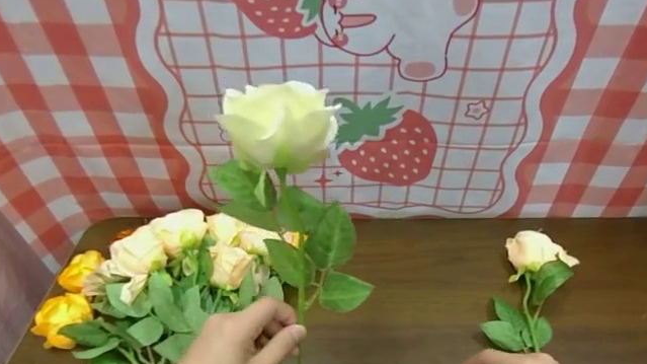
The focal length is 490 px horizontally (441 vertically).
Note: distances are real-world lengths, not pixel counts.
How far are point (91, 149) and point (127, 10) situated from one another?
0.224 metres

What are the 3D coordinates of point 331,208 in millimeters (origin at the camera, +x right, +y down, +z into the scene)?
(6, 22, 357)

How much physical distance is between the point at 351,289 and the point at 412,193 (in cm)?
37.8

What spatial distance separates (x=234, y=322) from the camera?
1.180ft

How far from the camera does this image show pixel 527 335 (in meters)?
0.550

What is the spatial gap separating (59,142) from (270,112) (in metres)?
0.479

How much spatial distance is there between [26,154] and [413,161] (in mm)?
508

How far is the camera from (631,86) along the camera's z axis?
1.864ft

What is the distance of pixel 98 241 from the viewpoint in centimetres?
76.4

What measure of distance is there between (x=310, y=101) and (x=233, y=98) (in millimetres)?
46

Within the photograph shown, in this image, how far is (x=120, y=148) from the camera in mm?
665

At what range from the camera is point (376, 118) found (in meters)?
0.622

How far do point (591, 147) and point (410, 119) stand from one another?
234mm

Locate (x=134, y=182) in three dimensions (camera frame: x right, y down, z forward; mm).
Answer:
(-270, 2, 717)

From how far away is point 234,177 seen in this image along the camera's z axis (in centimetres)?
34.6

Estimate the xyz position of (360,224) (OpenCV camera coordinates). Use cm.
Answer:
(5.9, 7.4, 76.4)

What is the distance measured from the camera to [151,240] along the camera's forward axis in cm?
59.1

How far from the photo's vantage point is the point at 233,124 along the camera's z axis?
300 mm
